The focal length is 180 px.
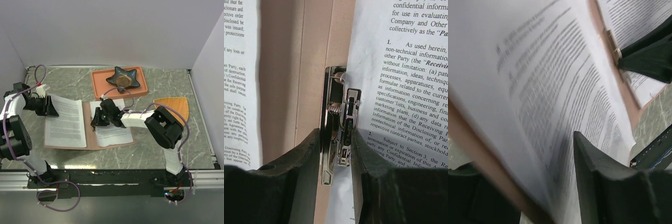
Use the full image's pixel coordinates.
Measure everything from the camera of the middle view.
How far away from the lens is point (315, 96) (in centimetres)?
15.3

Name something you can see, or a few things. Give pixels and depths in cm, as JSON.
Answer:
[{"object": "clip", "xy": [339, 116], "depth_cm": 14.2}]

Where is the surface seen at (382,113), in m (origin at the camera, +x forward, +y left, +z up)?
(0.135, -0.035, -0.001)

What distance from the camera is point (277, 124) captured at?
0.168 meters

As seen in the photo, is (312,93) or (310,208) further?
(312,93)

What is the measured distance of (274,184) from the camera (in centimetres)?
4.7

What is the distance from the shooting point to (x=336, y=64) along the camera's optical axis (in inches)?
5.49

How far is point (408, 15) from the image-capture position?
0.110 metres

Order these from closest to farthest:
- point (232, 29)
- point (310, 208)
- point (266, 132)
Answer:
point (310, 208), point (232, 29), point (266, 132)

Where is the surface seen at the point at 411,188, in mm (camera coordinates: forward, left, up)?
(31, -13, -13)

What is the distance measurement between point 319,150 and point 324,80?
0.056 meters

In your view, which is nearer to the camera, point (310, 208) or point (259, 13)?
point (310, 208)

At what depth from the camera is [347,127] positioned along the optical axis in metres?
0.143

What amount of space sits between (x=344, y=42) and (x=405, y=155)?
94 mm

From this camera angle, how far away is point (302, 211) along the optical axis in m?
0.078

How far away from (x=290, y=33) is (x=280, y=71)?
0.031 metres

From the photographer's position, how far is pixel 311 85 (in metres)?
0.151

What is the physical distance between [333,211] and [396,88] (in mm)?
131
